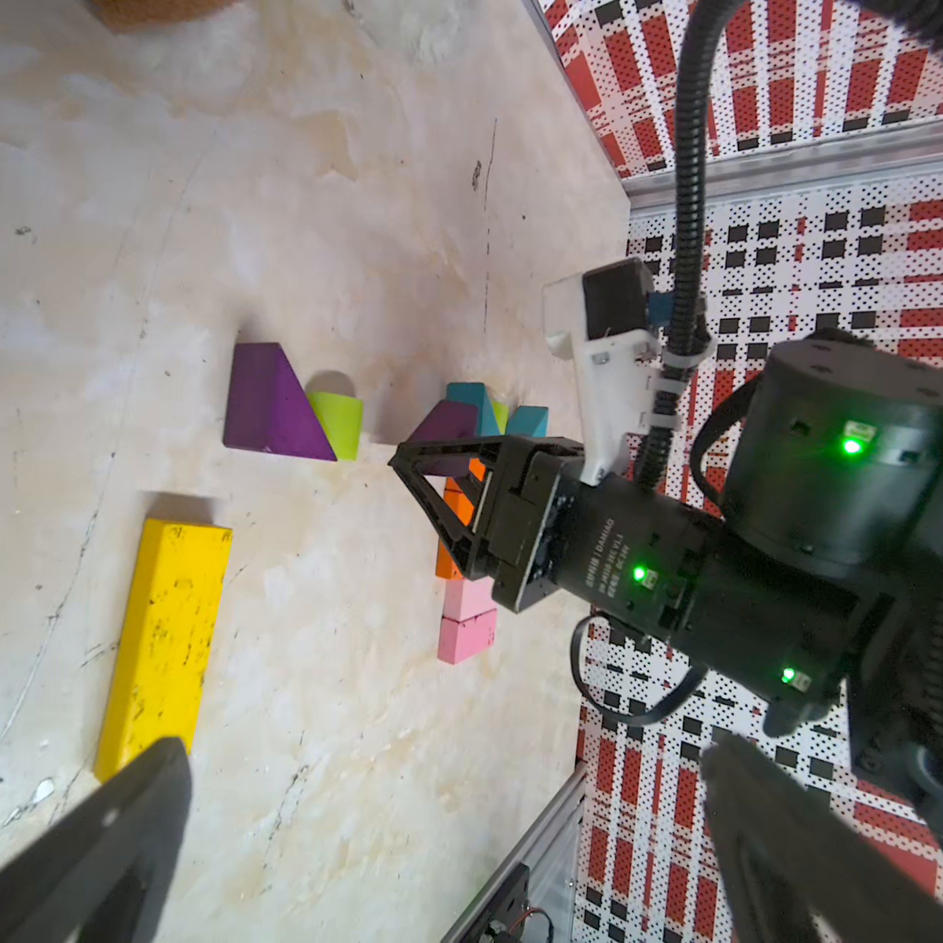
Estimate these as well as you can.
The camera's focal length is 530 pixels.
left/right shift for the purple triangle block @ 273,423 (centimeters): 6.9 to the left
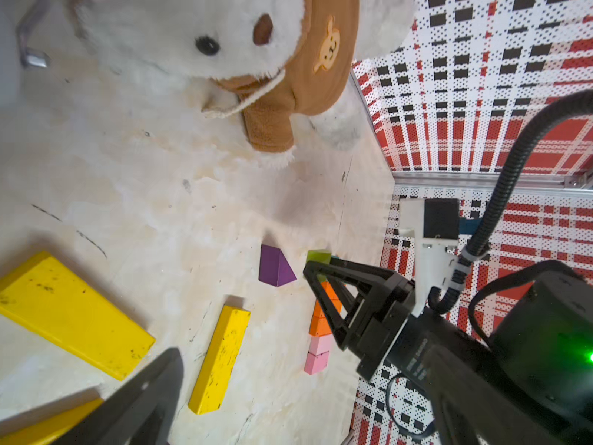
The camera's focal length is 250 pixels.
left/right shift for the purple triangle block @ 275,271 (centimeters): 3.0 to the left
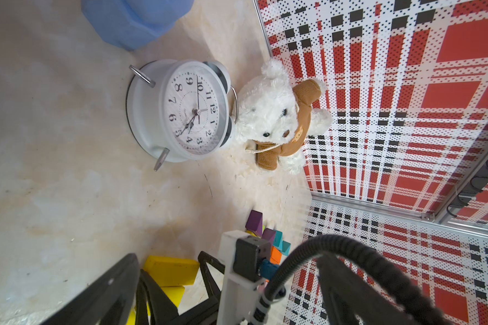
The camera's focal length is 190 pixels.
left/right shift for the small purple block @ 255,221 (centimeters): 6.2 to the right
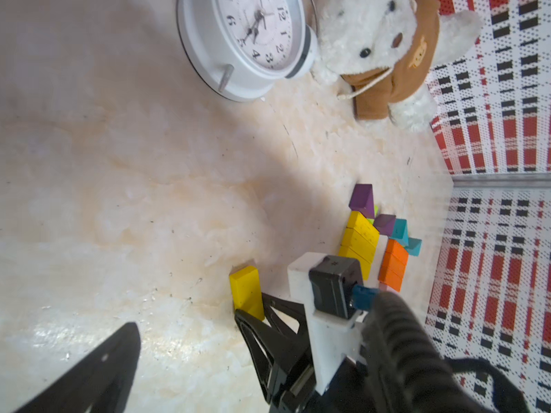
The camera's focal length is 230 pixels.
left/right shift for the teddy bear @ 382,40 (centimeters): 14.8 to the right
